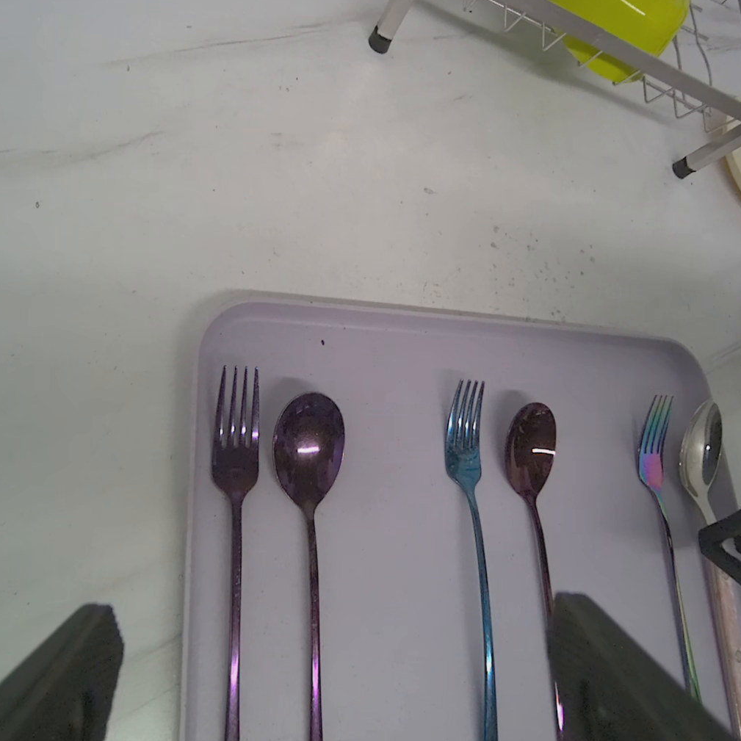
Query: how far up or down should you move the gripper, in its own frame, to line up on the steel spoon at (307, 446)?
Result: down by 7.2 centimetres
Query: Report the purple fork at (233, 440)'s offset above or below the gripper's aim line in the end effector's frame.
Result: down by 6.9 centimetres
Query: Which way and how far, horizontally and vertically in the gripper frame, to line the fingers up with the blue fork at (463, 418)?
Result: right by 10.1 centimetres; down by 9.1 centimetres
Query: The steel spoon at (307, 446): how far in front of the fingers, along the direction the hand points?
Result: 13.7 centimetres
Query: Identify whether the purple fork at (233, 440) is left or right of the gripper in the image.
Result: left
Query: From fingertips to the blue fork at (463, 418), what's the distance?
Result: 22.9 centimetres
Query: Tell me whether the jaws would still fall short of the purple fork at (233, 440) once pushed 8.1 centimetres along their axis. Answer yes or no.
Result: yes
